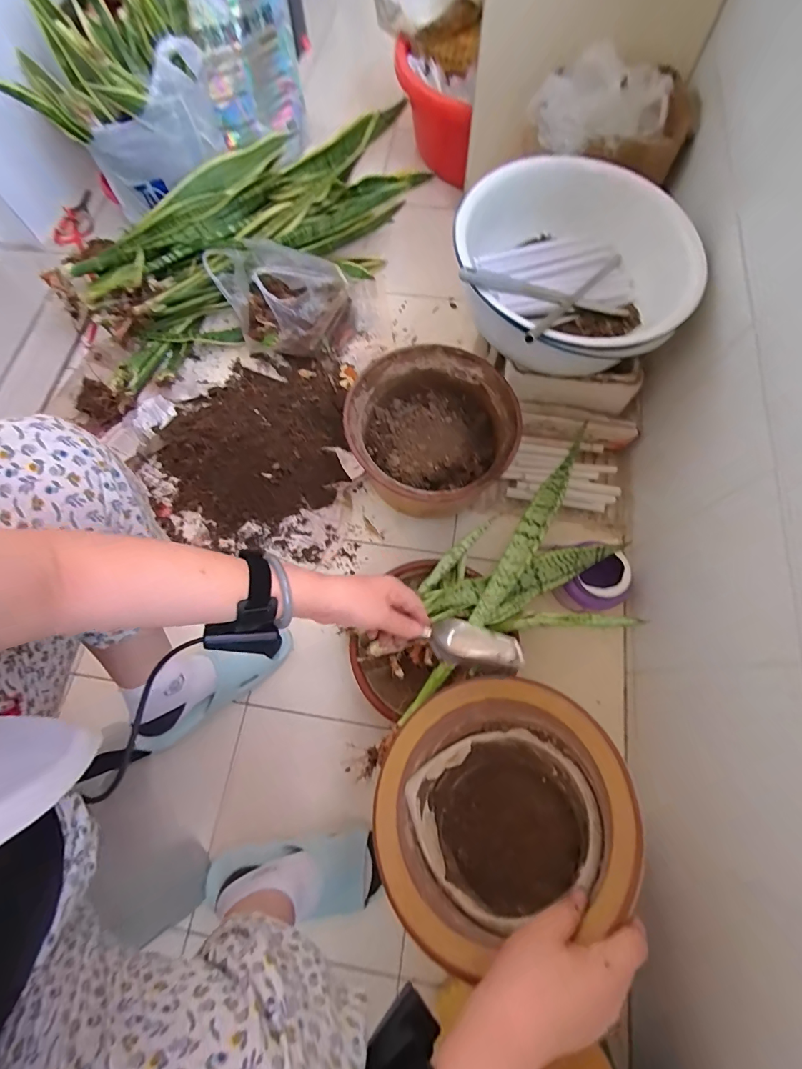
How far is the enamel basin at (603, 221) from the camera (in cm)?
63.6
